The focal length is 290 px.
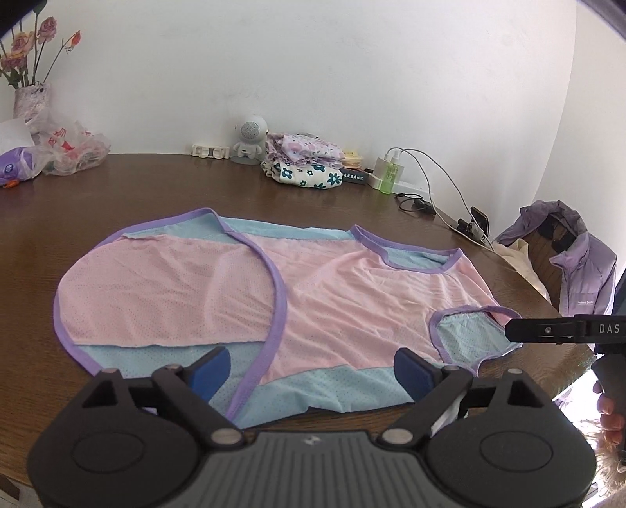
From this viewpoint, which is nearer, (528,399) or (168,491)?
(168,491)

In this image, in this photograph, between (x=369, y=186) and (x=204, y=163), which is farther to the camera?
(x=369, y=186)

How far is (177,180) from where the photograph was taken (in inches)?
19.43

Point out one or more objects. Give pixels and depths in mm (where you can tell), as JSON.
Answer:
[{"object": "purple jacket", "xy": [571, 266]}, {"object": "brown table", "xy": [157, 188], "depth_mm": 443}, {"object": "small white speaker", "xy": [250, 137], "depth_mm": 659}]

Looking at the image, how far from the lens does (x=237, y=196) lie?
0.476 metres

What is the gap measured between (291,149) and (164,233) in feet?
1.177

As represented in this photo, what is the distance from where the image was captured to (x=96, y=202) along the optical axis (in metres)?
0.354

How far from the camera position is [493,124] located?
32.84 inches

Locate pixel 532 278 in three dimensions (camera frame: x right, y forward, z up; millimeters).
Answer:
(690, 731, 17)

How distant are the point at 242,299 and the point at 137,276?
10.6 centimetres

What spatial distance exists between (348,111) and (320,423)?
2.682ft

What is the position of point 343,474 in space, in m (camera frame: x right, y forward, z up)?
(0.006, 0.048, -0.038)

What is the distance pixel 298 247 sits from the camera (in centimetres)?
36.3

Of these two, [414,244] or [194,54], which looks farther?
[194,54]

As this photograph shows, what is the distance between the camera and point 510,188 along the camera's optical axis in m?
1.023

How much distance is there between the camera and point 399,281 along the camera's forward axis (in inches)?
13.78

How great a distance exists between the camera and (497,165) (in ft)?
3.089

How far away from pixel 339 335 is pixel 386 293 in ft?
0.343
